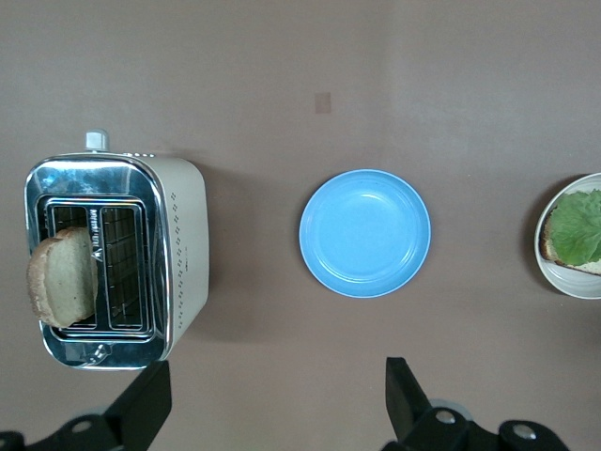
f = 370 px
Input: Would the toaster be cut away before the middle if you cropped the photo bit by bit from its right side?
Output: no
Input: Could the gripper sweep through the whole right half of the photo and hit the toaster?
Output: no
